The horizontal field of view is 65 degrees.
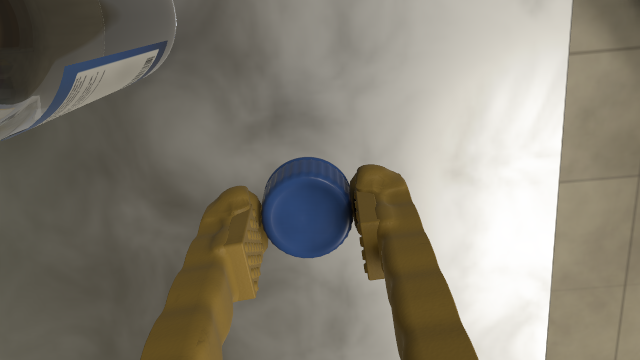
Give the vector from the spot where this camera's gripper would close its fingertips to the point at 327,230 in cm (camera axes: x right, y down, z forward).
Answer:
(0.7, 0.5, -0.7)

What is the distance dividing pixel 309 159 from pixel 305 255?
0.108 feet

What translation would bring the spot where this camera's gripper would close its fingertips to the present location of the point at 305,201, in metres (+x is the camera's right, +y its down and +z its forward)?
(-0.001, -0.004, -0.011)

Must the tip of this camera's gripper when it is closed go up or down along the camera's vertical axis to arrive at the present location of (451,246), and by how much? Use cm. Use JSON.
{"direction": "down", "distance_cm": 2.8}

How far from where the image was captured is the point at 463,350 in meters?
0.084

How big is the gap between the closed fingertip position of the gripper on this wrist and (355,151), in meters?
0.112

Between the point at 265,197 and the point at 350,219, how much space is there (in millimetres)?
29

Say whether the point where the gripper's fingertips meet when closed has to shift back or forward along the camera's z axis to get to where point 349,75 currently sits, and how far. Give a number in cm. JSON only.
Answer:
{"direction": "forward", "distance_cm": 9.2}

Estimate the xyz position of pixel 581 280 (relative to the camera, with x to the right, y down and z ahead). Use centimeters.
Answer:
(68.4, 26.3, 131.7)

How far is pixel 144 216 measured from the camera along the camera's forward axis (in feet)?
0.955

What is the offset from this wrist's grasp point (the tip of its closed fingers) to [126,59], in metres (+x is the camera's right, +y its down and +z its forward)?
(-0.069, -0.057, 0.018)

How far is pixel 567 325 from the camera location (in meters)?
1.363

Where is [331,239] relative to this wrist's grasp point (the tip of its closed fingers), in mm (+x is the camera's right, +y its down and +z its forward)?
(8, 8, -6)

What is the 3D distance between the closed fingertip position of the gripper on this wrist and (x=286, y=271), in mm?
139

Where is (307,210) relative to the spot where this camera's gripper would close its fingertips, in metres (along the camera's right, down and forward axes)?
(0.000, -0.001, -0.010)

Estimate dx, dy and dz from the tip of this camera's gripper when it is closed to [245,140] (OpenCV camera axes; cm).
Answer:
(-3.7, -3.3, 10.3)

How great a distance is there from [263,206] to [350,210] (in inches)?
1.11

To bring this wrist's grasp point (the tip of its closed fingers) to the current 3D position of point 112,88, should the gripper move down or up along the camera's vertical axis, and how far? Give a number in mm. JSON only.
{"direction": "up", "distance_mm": 48}

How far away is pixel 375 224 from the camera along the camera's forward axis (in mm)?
135

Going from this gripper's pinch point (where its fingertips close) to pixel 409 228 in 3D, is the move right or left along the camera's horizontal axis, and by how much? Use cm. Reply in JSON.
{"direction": "right", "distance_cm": 2.8}
